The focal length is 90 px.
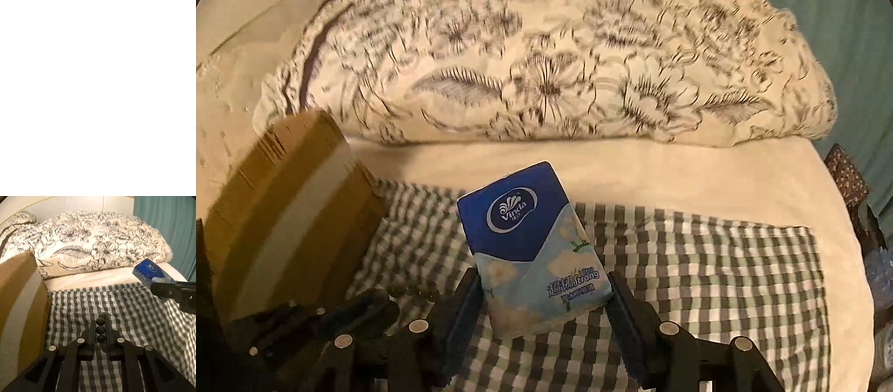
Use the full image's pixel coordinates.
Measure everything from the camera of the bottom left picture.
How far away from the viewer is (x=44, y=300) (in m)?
0.177

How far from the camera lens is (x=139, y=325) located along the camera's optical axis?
190 millimetres

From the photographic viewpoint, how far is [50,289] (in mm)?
275

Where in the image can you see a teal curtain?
(171, 226)

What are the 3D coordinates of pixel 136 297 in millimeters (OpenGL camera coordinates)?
(107, -8, -244)

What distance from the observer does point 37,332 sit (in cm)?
12.3

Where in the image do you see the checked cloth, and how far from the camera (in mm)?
[133,313], 210 mm

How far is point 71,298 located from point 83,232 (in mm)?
246

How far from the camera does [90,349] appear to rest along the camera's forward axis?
0.066 meters

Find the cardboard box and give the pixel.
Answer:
(12, 301)

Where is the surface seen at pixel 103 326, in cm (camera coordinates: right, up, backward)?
(0.7, -4.3, -11.8)

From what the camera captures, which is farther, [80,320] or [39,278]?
[80,320]

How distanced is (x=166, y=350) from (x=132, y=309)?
0.139 m

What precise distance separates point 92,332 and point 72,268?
256 mm

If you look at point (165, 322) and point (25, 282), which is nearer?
point (25, 282)

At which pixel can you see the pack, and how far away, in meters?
(148, 271), 0.123 meters

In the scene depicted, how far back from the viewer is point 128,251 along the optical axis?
0.316 meters

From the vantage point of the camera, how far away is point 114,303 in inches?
9.18

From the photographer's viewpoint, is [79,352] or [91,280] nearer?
[79,352]

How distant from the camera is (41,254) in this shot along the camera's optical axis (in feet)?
0.808

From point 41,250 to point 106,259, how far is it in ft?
0.753

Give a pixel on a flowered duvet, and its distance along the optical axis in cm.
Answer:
(96, 245), 29.0 cm
